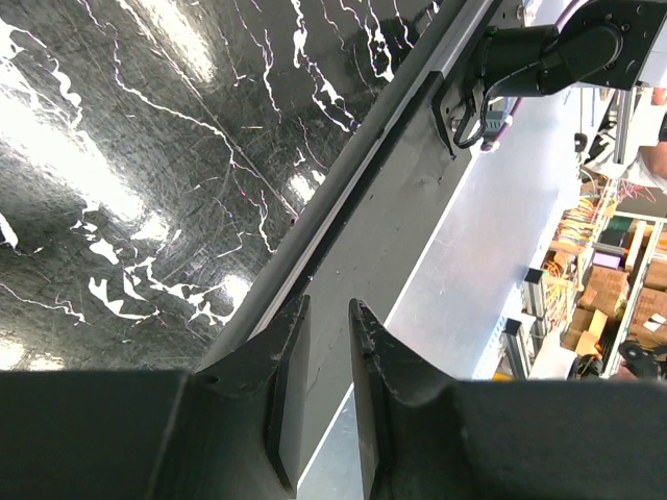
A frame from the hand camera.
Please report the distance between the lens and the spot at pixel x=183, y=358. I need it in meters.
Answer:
About 0.233 m.
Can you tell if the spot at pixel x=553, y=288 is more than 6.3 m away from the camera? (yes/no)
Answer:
No
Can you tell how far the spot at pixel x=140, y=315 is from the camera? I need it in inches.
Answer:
8.1 in from the camera.
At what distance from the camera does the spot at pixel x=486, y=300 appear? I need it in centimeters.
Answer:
It's roughly 61.4 cm from the lens.
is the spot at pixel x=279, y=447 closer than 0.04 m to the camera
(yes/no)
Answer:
No
